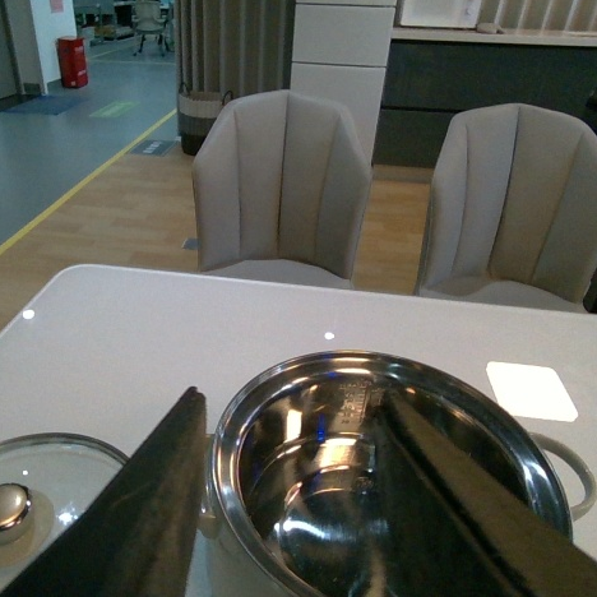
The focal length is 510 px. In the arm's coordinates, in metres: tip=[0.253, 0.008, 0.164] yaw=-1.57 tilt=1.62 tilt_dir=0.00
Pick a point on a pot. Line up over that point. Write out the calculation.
Pot: pixel (295, 521)
Spot straight below the gripper: below the picture
Gap right in the picture: about 0.047 m
Gap up in the picture: about 0.212 m
Picture right, in the arm's axes = (cos(yaw), sin(yaw)) = (cos(-1.57), sin(-1.57)) = (0.001, -1.000)
Picture up, in the arm's axes = (-sin(yaw), cos(yaw)) = (1.000, 0.001)
Move = gap right * picture right + gap up * picture up = 0.047 * (0.001, -1.000) + 0.212 * (1.000, 0.001) = (0.212, -0.047) m
Goal = tip + move = (0.253, 0.008) + (0.212, -0.047) = (0.465, -0.039) m
Length of the move = sqrt(0.212^2 + (-0.047)^2) = 0.217 m
Already lined up (within 0.02 m)? 0.217 >= 0.02, so no
